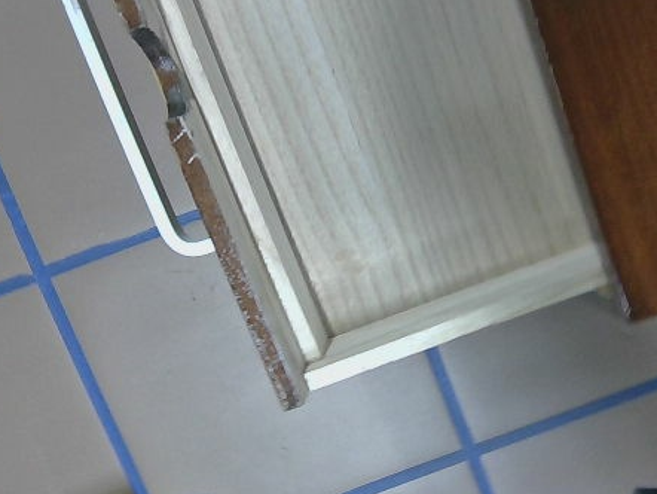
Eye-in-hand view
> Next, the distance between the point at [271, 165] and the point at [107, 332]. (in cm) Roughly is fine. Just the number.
20
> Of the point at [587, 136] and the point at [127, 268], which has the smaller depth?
point at [587, 136]
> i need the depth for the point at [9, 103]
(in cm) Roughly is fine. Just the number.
49
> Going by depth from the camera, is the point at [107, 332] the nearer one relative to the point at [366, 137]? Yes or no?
no
